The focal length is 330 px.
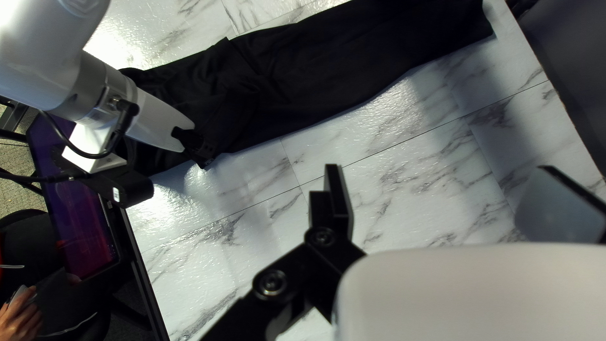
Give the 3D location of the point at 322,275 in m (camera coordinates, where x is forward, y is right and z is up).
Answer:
(0.101, 0.009, -0.031)

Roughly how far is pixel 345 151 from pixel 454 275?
514mm

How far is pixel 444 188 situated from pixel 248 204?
33.6cm

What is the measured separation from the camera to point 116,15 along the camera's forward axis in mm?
647

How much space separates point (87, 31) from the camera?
1.052 ft

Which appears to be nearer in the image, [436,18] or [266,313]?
[266,313]

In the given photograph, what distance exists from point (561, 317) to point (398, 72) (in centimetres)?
56.4

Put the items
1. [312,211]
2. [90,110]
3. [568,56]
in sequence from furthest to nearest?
[568,56]
[90,110]
[312,211]

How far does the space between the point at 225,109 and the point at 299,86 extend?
135mm

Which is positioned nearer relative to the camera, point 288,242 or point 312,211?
point 312,211

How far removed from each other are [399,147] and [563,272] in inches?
20.51

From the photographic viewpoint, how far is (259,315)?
9.0 cm

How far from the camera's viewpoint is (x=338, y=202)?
118mm

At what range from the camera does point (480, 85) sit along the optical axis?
574mm

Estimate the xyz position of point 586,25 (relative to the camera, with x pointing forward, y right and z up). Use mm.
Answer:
(491, 434, 217)

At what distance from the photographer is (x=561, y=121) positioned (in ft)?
1.823

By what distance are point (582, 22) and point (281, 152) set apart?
0.499 m

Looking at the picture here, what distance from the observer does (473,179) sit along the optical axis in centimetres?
55.7

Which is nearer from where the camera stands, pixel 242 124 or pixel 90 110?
pixel 90 110

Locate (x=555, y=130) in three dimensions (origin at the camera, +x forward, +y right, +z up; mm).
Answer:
(555, 437, 69)

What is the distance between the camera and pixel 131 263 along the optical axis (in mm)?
589

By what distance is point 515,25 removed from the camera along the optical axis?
0.581m

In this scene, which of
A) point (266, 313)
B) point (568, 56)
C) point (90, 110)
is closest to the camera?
point (266, 313)
